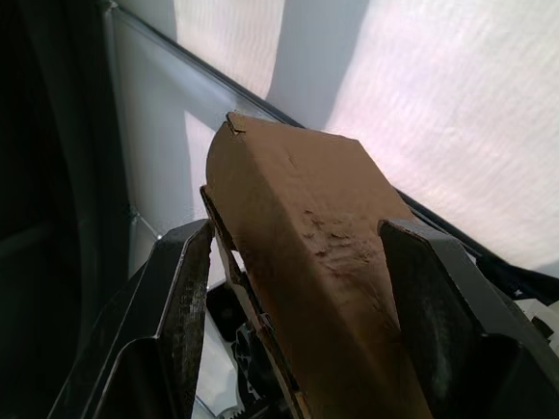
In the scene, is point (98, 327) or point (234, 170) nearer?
point (98, 327)

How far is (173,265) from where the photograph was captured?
7.5cm

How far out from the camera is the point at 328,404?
0.087 metres

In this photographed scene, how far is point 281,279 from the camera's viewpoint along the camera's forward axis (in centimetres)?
10.2

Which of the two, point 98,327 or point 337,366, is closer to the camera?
point 98,327

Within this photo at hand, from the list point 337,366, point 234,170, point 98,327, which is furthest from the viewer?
point 234,170

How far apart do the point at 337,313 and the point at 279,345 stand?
0.018 meters

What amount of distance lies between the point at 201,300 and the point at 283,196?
4.0cm

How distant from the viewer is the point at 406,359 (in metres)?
0.086

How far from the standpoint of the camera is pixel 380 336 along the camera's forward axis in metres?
0.089

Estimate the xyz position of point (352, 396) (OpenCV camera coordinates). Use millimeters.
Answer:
(16, 42, 84)

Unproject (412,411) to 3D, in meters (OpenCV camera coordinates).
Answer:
(0.027, 0.042, 0.078)

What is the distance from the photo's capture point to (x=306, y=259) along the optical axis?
0.321 feet

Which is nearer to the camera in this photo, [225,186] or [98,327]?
[98,327]

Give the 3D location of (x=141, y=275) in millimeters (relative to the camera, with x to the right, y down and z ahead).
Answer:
(-27, 13, 73)

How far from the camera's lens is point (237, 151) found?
0.115 m

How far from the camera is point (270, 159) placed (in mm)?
114

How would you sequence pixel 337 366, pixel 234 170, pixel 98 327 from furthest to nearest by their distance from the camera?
pixel 234 170 → pixel 337 366 → pixel 98 327

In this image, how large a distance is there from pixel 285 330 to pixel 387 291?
2.8cm

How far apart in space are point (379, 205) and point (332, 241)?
34 millimetres

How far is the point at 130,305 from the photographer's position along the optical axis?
6.6cm
